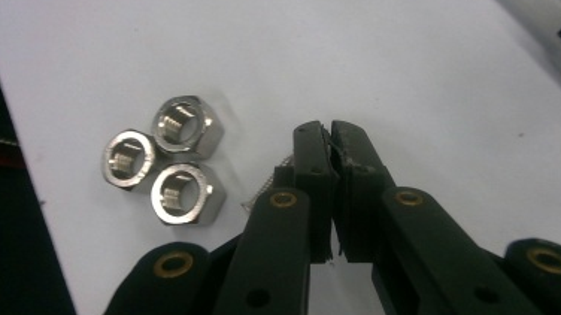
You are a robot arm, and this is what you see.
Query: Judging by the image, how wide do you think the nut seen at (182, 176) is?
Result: About 2.3 centimetres
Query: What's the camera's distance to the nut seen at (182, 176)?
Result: About 11.0 centimetres
